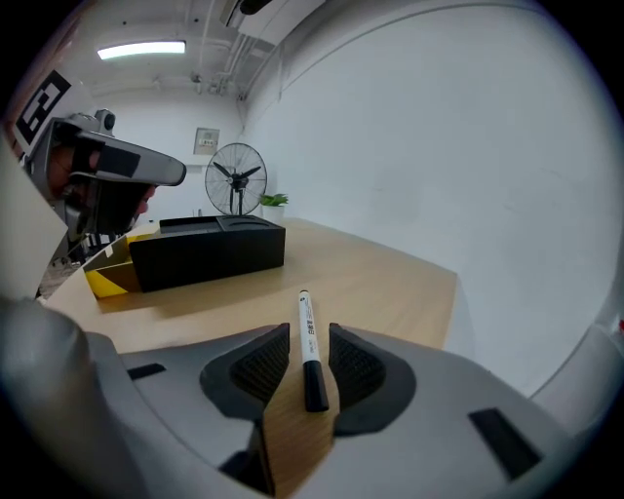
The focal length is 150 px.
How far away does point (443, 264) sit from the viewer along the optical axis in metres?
0.413

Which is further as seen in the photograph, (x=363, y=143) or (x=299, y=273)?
(x=363, y=143)

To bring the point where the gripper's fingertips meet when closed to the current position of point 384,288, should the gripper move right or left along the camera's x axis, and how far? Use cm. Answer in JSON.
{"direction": "right", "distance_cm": 14.0}

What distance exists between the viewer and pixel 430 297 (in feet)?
0.750

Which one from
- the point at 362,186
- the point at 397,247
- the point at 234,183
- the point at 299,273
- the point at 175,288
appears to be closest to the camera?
the point at 175,288

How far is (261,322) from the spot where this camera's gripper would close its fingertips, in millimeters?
73

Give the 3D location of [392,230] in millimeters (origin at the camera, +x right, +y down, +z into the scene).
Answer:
(328, -88, 553)

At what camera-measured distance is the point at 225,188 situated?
4.413 feet

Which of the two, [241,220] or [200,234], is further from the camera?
[241,220]

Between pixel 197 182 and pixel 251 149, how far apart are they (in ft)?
6.233

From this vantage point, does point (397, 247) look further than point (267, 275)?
Yes

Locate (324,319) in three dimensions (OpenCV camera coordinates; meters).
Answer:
(0.015, 0.081, 0.168)

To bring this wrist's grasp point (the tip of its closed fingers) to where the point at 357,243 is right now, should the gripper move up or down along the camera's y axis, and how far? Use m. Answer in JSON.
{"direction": "up", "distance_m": 0.087}

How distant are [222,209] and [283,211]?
118.0 centimetres

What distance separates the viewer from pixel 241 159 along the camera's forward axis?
1.231m

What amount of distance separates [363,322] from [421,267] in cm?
34.4

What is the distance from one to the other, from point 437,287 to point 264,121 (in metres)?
2.232

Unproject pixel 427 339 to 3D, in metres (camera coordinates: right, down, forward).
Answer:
(0.143, 0.109, 0.138)

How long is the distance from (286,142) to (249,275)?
1.308 m

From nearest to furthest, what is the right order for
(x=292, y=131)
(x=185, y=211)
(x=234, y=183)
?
(x=292, y=131)
(x=234, y=183)
(x=185, y=211)

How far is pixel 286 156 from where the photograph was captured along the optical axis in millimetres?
1116

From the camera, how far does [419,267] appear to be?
37.9cm

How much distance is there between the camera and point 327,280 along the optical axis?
0.849 feet

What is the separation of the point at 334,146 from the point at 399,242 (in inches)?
24.34

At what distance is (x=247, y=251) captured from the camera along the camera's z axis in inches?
9.03

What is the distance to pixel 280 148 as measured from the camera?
118.1 centimetres

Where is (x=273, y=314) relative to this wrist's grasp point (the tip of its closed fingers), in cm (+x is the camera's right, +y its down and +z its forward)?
(-3.9, 2.2, 6.0)
